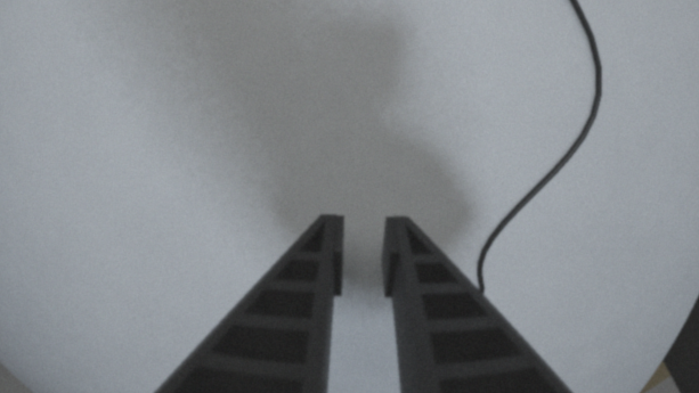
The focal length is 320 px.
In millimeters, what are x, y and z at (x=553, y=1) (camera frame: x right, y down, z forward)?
(82, -79, 92)

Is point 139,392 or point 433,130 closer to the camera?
point 433,130

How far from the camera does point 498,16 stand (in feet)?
0.323

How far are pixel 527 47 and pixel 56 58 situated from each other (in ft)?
0.736

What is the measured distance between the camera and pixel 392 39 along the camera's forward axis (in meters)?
0.106

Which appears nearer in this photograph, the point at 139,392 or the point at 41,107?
the point at 41,107

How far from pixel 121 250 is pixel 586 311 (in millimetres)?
326

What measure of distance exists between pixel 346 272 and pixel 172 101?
0.117 meters

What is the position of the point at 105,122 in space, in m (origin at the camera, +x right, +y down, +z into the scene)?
(-0.121, -0.037, 0.122)

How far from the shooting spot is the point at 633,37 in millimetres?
92

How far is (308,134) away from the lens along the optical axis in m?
0.125

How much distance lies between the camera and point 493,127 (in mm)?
120

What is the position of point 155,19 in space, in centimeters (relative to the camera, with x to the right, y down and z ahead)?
(-8.0, -7.4, 10.1)

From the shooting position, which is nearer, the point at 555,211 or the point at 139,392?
the point at 555,211

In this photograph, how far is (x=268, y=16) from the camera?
4.03 inches

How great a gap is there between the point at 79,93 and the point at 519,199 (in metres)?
0.226

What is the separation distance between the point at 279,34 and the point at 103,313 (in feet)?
0.866

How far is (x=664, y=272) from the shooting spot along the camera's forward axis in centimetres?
16.4

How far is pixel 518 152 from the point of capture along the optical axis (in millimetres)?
125

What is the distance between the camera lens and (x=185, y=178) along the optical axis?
136mm

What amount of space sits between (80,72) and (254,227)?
123mm
